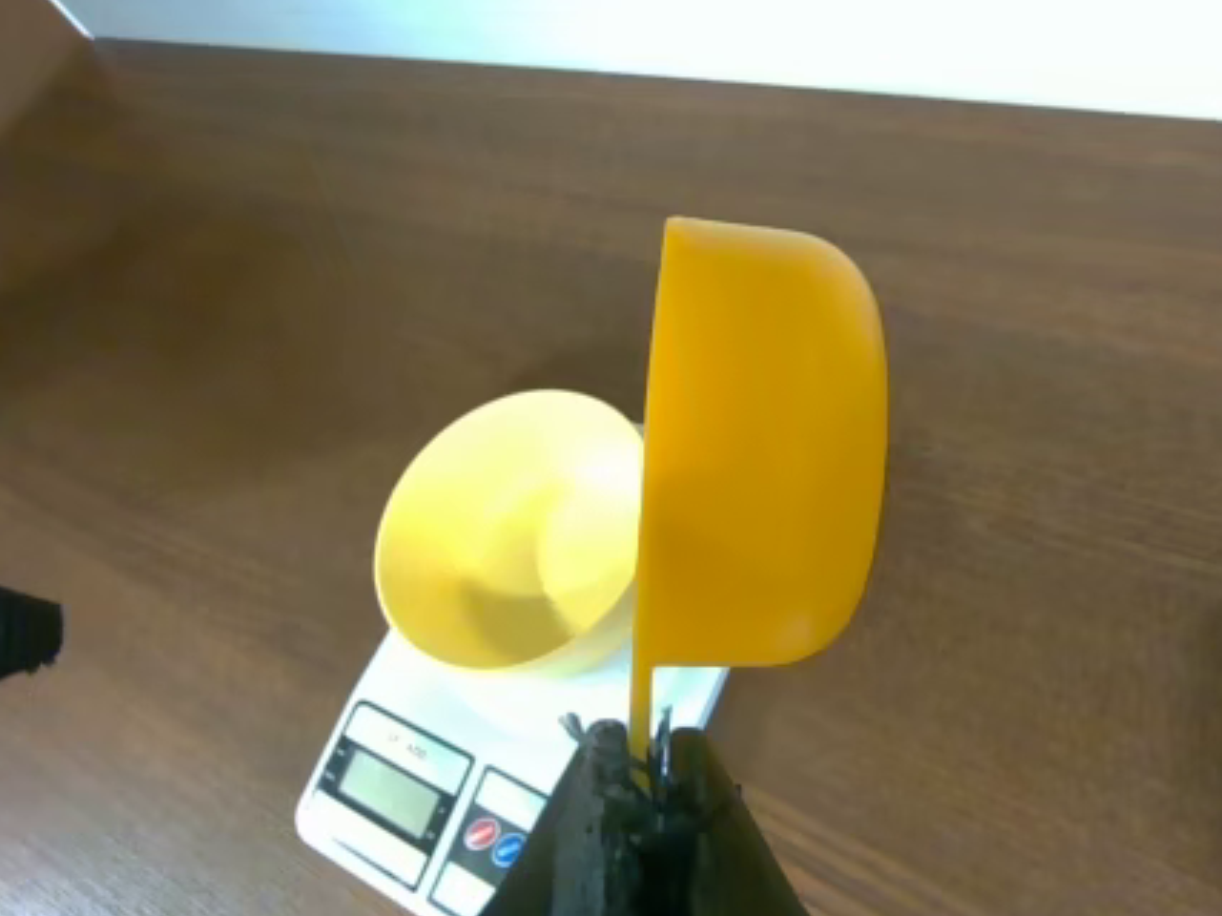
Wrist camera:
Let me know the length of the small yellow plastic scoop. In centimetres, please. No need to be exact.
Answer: 5
